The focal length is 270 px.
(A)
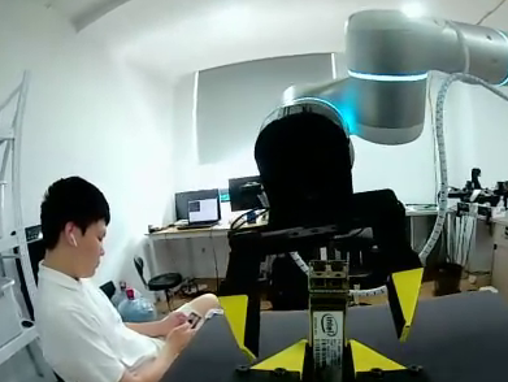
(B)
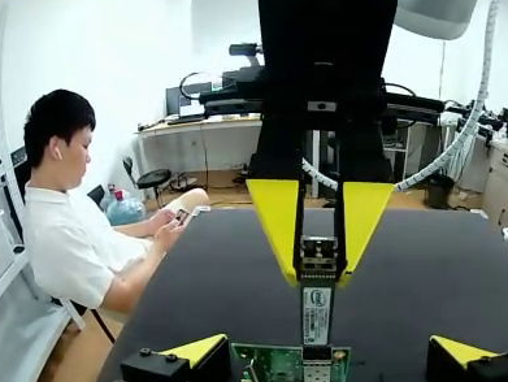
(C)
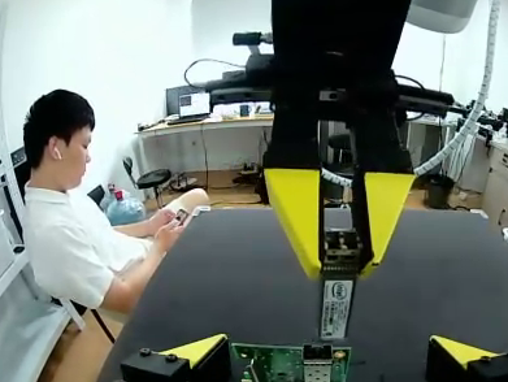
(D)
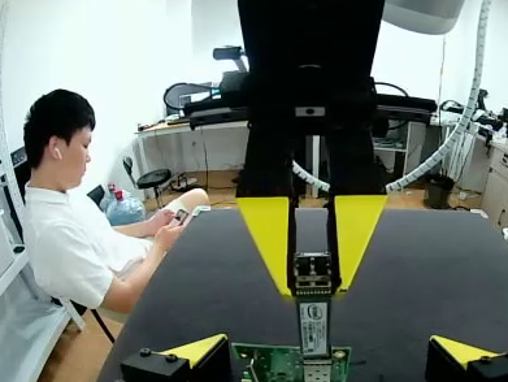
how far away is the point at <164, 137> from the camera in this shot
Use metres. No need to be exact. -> 3.11 m
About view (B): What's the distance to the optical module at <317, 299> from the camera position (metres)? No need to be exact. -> 0.11 m
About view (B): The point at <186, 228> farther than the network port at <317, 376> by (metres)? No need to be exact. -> 0.45 m
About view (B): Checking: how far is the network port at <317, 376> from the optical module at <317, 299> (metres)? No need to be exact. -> 0.06 m
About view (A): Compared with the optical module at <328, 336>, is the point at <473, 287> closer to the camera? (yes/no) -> no
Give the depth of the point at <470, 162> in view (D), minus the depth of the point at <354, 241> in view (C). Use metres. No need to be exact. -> 1.80 m
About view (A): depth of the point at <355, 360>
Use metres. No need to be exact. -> 0.08 m
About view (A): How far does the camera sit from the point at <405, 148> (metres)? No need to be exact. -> 2.63 m
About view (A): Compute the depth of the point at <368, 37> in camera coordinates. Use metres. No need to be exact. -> 0.25 m
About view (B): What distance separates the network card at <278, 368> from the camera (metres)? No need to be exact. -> 0.13 m
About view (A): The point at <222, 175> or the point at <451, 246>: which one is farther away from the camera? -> the point at <222, 175>
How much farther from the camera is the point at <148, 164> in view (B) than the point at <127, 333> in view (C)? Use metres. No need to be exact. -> 2.56 m
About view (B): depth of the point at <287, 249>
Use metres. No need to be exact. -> 0.12 m
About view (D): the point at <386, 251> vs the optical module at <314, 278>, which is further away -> the point at <386, 251>
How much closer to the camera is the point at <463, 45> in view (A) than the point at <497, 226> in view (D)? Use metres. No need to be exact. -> 1.10 m
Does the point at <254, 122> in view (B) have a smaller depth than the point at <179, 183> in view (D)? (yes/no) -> yes
